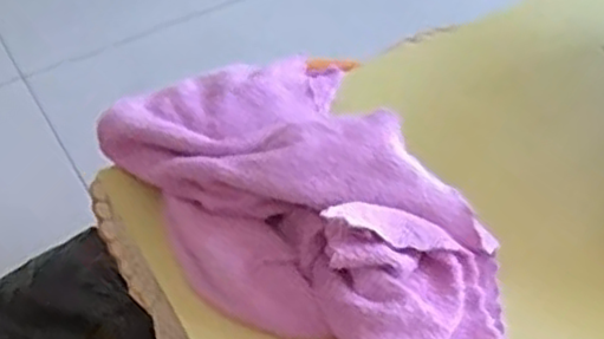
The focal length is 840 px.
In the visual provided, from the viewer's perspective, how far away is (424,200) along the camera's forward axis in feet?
1.317

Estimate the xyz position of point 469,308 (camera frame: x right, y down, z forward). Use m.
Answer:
(0.079, 0.066, 0.399)

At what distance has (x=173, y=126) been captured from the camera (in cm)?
45.0

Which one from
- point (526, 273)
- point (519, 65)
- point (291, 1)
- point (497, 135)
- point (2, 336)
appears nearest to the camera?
point (526, 273)

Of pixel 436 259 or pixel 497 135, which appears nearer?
pixel 436 259

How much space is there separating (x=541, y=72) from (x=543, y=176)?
8.5cm

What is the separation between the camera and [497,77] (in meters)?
0.500

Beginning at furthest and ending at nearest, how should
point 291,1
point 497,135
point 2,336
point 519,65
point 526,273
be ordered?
point 291,1 → point 2,336 → point 519,65 → point 497,135 → point 526,273

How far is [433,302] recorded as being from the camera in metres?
0.391

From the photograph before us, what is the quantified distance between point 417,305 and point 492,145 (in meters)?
0.121

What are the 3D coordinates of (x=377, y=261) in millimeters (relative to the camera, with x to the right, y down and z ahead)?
(34, 42, 381)

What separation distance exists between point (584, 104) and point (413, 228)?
0.161m

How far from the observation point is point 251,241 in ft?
1.373

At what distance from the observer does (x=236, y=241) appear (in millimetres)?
418

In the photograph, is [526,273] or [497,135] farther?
[497,135]

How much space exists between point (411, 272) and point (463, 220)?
0.037 meters

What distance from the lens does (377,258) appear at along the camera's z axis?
381 millimetres

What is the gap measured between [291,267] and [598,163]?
0.595ft

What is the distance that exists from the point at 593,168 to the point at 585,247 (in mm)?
54

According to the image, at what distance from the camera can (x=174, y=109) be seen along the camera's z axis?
1.561 feet

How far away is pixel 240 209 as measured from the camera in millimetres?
421

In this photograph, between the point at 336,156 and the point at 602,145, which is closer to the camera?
the point at 336,156

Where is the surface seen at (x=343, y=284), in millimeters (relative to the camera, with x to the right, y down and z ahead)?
(19, 53, 387)
